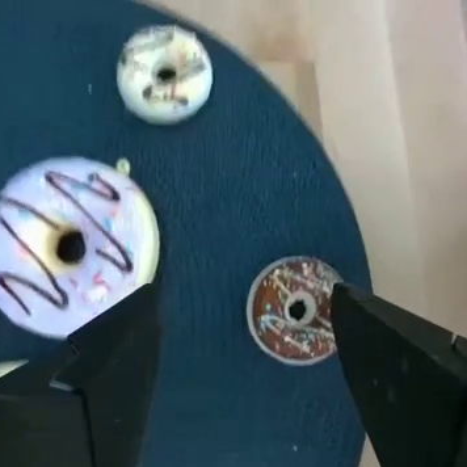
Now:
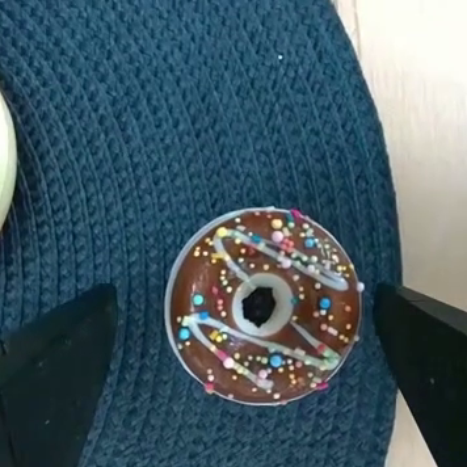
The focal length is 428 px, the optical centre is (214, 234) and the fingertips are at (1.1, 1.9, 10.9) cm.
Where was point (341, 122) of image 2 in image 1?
[331, 207]
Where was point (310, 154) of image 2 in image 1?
[315, 224]
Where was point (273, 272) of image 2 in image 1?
[305, 290]
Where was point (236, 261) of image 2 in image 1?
[285, 286]
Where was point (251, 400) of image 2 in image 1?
[299, 358]
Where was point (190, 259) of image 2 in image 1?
[262, 286]
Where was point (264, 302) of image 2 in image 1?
[299, 307]
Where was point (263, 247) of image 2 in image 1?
[298, 278]
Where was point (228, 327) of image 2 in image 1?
[284, 320]
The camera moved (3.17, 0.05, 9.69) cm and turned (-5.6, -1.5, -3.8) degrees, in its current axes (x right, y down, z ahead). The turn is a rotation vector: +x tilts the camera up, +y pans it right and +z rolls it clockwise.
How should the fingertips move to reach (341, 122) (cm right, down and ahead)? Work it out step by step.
Match in image 1: (331, 207)
Lens distortion: small
Corrected for the turn = (331, 207) rotated by (5.6, 1.5, 3.8) degrees = (347, 173)
Shift in y = 173 - 122 = 51 px
Pixels from centre = 173 - 234 = -61 px
Depth = (focal length · move down - pixels from centre · move ahead) / shift = (428 · 0.05 - (-61) · 9.69) / 51 = (21.4 - (-591.09)) / 51 = 612.49 / 51 = 12.0 cm
Right of the camera = (x - centre x) · depth / focal length = (341 - 214) · 12.0 / 428 = 3.6 cm
Down from the camera = (y - centre y) · depth / focal length = (122 - 234) · 12.0 / 428 = -3.1 cm
Offset = (right, down, depth) - fingertips = (3.6, -3.1, 12.0) - (1.1, 1.9, 10.9) = (2.5, -5.0, 1.1) cm
Between the fingers? no
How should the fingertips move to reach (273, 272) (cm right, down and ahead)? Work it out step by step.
Match in image 1: (305, 290)
Lens distortion: small
Corrected for the turn = (305, 290) rotated by (5.6, 1.5, 3.8) degrees = (313, 254)
Shift in x = 313 - 273 = 40 px
Pixels from centre = 313 - 214 = 99 px
Depth = (focal length · move right - pixels from centre · move ahead) / shift = (428 · 3.17 - 99 · 9.69) / 40 = (1356.76 - 959.31) / 40 = 397.45 / 40 = 9.9 cm
Right of the camera = (x - centre x) · depth / focal length = (273 - 214) · 9.9 / 428 = 1.4 cm
Down from the camera = (y - centre y) · depth / focal length = (272 - 234) · 9.9 / 428 = 0.9 cm
Offset = (right, down, depth) - fingertips = (1.4, 0.9, 9.9) - (1.1, 1.9, 10.9) = (0.3, -1.0, -1.0) cm
Between the fingers? maybe
